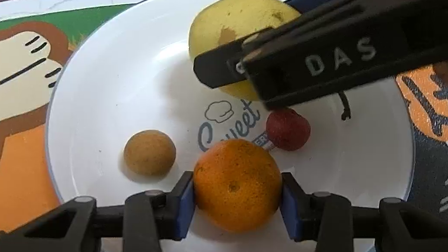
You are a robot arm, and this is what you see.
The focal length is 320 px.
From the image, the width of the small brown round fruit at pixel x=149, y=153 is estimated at 2.8 centimetres.
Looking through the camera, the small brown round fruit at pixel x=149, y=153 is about 16.0 centimetres away.
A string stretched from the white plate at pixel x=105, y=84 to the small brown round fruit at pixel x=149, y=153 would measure 5.8 centimetres.
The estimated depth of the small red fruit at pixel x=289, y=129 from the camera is 17.7 centimetres.
